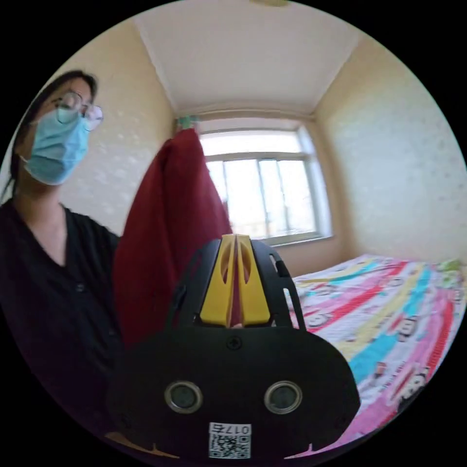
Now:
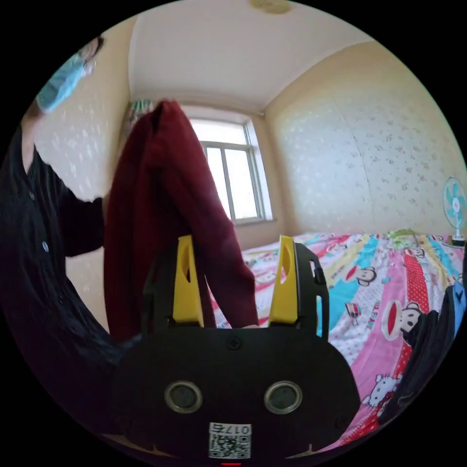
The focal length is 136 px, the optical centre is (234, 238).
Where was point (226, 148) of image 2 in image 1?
[280, 158]
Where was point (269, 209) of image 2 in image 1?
[327, 225]
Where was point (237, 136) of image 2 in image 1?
[290, 144]
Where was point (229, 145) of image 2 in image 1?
[282, 154]
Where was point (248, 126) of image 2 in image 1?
[301, 131]
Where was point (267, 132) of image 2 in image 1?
[321, 138]
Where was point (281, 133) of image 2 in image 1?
[336, 139]
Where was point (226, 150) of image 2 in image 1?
[280, 160]
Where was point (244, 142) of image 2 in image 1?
[298, 150]
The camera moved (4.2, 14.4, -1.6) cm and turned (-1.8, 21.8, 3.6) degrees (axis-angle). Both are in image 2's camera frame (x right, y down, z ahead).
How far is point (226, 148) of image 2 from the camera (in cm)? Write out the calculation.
In image 1: (280, 158)
Lens distortion: too large to triangulate
Depth by eye ≈ 209.0 cm
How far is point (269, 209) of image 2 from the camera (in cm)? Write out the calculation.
In image 1: (327, 225)
Lens distortion: too large to triangulate
Depth by eye ≈ 215.4 cm
